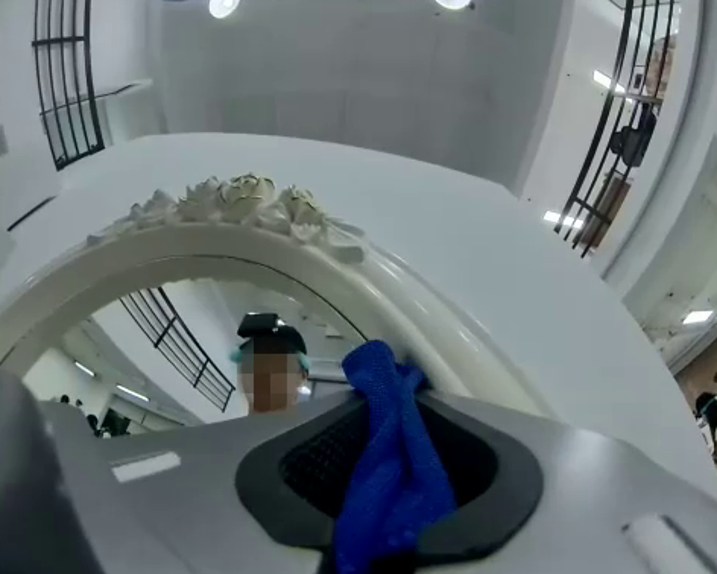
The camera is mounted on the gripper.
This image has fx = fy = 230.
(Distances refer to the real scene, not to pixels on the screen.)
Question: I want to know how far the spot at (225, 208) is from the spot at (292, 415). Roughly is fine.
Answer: 0.20 m

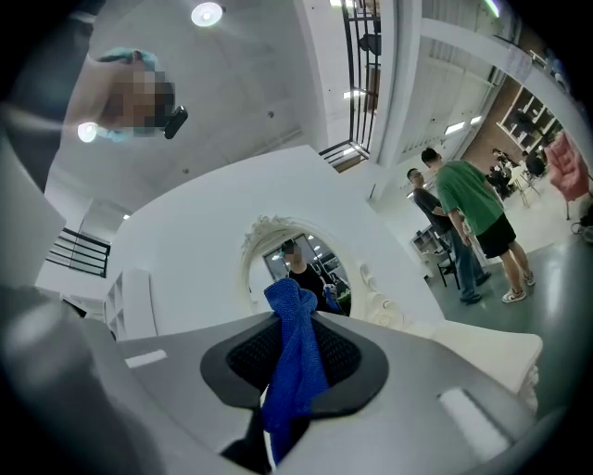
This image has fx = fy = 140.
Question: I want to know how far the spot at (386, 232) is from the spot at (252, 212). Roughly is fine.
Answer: 0.70 m

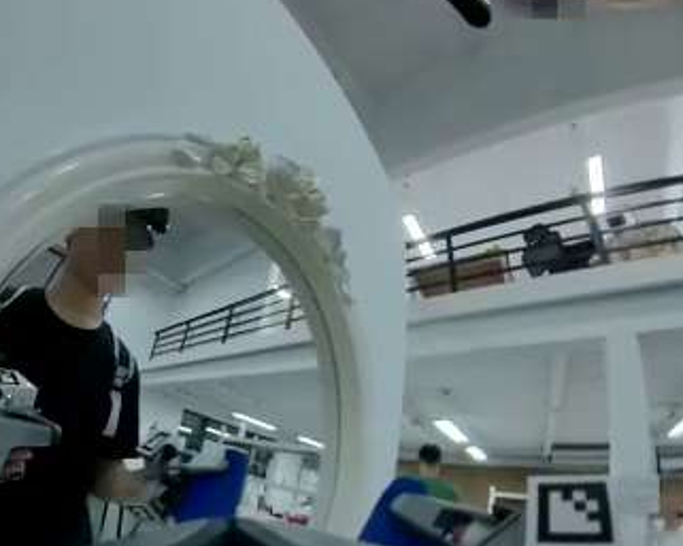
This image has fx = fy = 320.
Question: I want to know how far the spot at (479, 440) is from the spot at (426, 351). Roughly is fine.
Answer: 3.67 m

